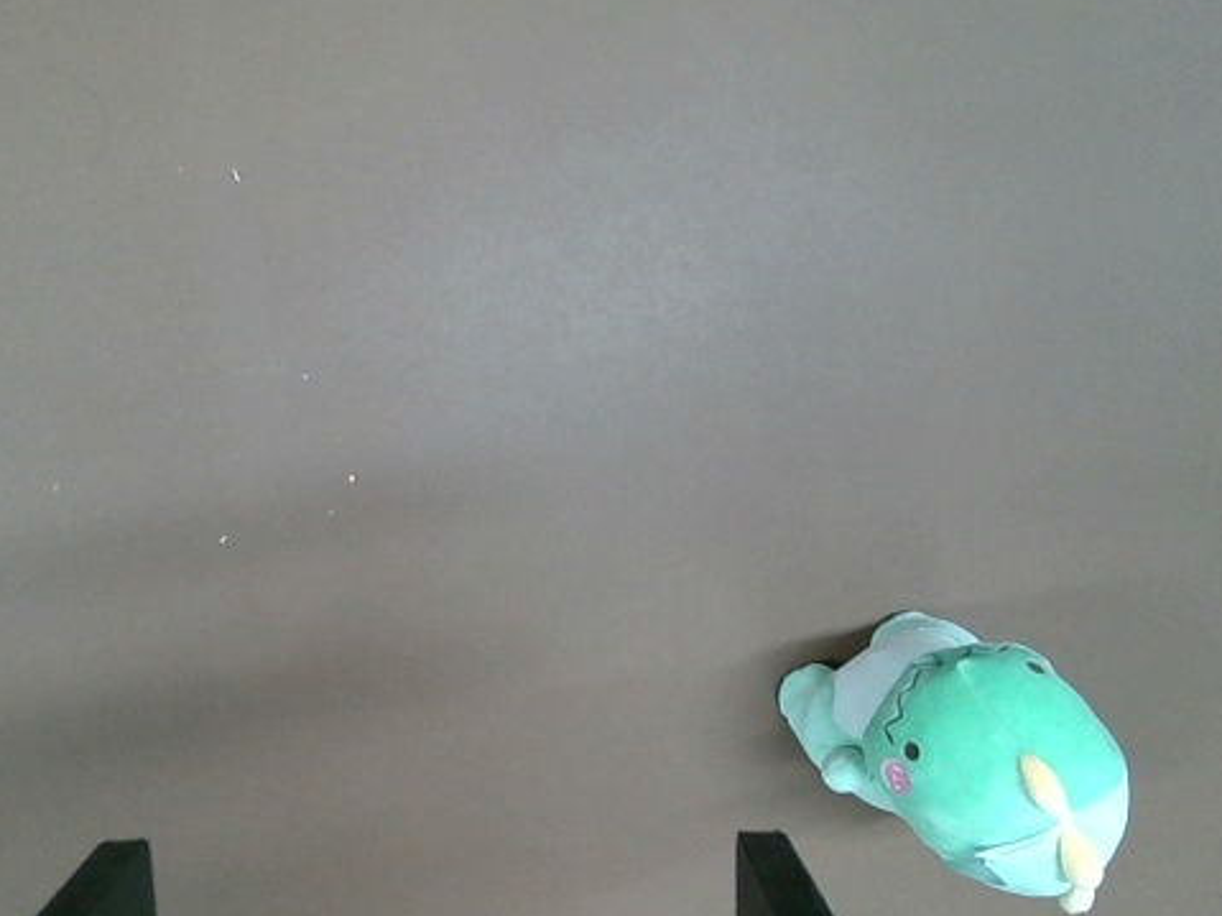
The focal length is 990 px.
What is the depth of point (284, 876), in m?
0.589
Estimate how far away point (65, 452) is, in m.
0.552
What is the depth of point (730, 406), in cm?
56.5
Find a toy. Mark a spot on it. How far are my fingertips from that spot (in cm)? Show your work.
Where the fingertips would meet: pixel (446, 853), depth ~ 16.4 cm
Toy: pixel (955, 731), depth ~ 42.6 cm
Ahead = object depth - fingertip depth = 42.6 - 16.4 = 26.2 cm
Right of the fingertips ~ 20.3 cm
Down from the fingertips ~ 4.3 cm
Distance = sqrt(ahead**2 + right**2 + down**2) = sqrt(26.2**2 + 20.3**2 + 4.3**2) = 33.4 cm
